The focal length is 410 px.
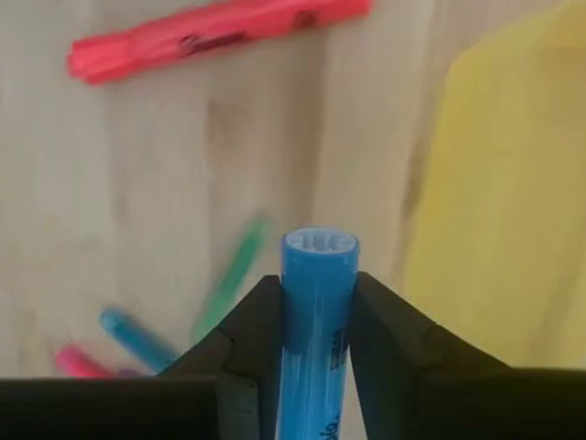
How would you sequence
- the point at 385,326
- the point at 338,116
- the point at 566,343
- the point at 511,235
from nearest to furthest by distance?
the point at 385,326
the point at 338,116
the point at 511,235
the point at 566,343

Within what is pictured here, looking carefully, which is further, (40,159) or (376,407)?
(40,159)

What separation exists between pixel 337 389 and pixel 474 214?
133mm

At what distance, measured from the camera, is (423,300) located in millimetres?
219

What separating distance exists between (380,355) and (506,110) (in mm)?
153

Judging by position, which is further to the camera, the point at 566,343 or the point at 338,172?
the point at 566,343

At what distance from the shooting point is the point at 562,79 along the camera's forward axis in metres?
0.182

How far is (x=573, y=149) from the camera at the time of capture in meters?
0.193

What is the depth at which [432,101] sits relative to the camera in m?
0.184

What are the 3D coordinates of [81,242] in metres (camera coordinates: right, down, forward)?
(-0.107, 0.011, 0.203)

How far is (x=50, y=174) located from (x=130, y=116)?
0.163ft

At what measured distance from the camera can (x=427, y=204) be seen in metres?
0.201

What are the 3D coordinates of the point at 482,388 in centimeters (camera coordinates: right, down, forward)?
(2.2, 2.0, 4.8)

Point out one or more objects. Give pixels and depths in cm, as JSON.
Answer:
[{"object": "yellow tray", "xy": [563, 181], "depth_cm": 19.9}, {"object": "blue marker", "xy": [318, 323], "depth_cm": 9.5}, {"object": "red marker", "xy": [220, 34], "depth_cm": 15.6}]

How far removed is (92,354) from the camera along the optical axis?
226mm

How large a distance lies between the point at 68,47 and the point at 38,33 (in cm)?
1.3

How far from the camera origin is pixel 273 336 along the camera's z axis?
2.96 inches

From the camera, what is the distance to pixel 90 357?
22.7cm
